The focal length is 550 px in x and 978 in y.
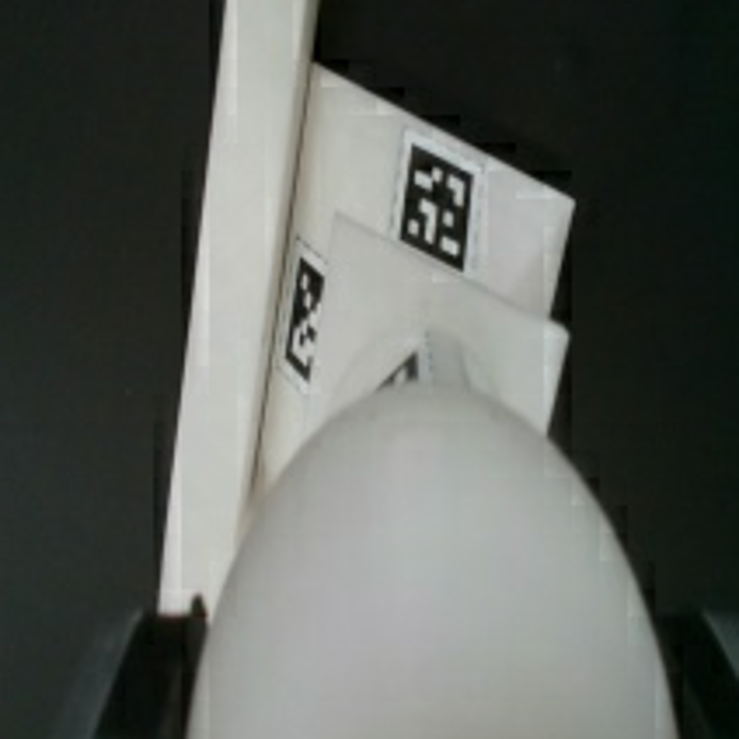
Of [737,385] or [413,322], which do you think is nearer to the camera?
[413,322]

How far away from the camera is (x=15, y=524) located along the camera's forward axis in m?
0.20

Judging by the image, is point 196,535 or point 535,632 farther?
point 196,535

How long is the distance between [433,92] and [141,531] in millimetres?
135

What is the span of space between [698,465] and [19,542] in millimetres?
245

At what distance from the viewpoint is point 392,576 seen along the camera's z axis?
0.06m

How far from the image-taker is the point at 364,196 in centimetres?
16.8

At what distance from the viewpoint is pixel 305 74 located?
6.27 inches

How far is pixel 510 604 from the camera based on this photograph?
0.192 ft

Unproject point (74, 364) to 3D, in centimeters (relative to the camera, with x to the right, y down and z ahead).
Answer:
(-10.1, -0.1, 19.2)

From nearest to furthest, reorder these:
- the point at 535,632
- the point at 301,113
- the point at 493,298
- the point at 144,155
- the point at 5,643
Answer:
the point at 535,632 < the point at 493,298 < the point at 301,113 < the point at 144,155 < the point at 5,643

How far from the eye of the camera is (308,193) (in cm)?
17.2

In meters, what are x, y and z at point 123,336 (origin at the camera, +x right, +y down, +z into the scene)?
(-0.084, -0.006, 0.190)

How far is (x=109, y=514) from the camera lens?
0.658 ft

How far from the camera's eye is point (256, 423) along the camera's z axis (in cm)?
16.7

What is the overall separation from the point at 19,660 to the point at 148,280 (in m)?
0.10

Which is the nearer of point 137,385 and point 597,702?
point 597,702

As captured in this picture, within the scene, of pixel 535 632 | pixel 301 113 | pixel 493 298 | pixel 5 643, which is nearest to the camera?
pixel 535 632

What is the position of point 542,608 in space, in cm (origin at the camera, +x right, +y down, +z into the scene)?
(2.0, 1.6, 6.4)

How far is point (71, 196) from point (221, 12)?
61mm

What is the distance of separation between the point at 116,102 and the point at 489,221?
0.12m

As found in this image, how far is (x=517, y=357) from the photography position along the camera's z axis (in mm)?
124

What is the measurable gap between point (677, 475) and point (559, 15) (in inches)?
3.97
